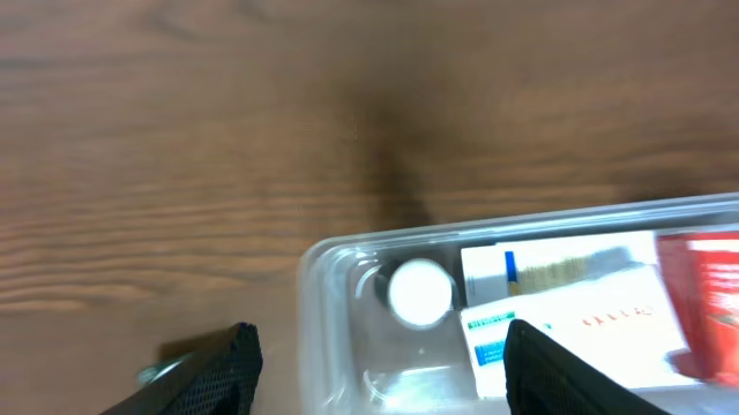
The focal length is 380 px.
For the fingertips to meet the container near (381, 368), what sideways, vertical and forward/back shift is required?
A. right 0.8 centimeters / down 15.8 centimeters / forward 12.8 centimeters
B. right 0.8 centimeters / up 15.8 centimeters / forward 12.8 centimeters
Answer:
A. right 0.8 centimeters / down 15.8 centimeters / forward 12.8 centimeters
